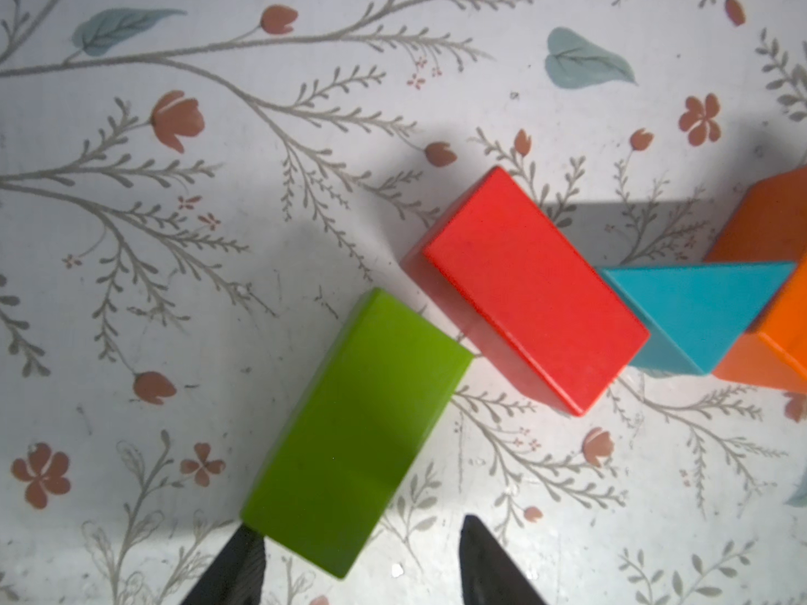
- Guess the length of the green brick at pixel (383, 385). Use a full sentence.
- Lengthwise, the green brick at pixel (383, 385) comes in at around 0.060 m.
- Give me the width of the green brick at pixel (383, 385), please. Use a full sentence.
- A grasp on the green brick at pixel (383, 385) requires a jaw opening of about 0.030 m.
- What is the direct line distance between the green brick at pixel (383, 385) and the orange brick at pixel (794, 222)? Use a full sentence.
- Measured in 3D, the distance from the green brick at pixel (383, 385) to the orange brick at pixel (794, 222) is 0.128 m.
